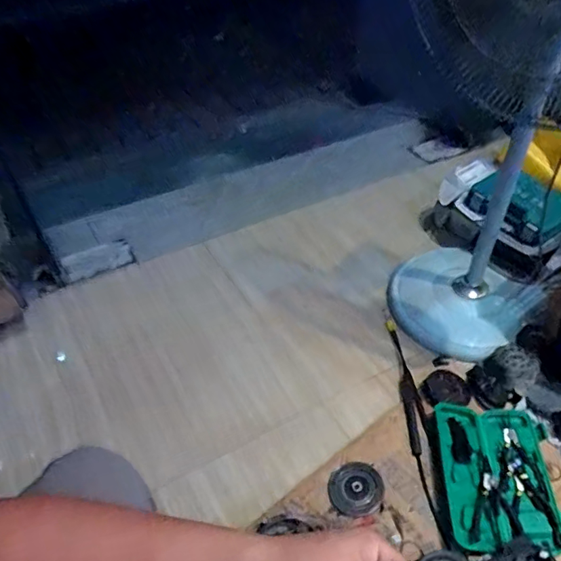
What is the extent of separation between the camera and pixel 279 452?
1.001 meters

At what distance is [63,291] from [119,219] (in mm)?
326

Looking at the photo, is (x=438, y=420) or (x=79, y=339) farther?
(x=79, y=339)

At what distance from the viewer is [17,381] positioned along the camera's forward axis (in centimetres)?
118.3

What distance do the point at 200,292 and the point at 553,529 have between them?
97.5 centimetres

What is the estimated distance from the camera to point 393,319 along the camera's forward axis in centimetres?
122.5

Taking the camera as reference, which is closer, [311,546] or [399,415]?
[311,546]

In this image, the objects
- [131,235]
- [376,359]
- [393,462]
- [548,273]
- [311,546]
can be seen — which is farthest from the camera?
[131,235]

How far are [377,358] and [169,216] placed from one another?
0.837 metres

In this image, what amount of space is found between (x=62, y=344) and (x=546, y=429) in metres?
1.127

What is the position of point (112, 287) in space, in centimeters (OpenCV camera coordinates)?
(-44.9, 2.5, 139.4)

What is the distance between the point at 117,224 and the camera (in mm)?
1604

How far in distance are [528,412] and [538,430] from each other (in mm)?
44

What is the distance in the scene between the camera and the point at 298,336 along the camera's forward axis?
1227 millimetres

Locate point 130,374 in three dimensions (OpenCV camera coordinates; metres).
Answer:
(-0.357, 0.228, 1.218)

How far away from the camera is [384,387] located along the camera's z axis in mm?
1103

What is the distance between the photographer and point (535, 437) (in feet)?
3.160

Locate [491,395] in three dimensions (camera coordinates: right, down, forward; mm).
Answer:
(464, 253, 1050)

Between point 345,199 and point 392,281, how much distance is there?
1.257 feet

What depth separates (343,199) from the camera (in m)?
1.605

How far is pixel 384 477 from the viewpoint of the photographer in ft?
3.044

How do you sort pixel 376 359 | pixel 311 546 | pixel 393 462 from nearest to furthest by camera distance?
pixel 311 546 → pixel 393 462 → pixel 376 359

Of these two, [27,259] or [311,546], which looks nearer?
[311,546]
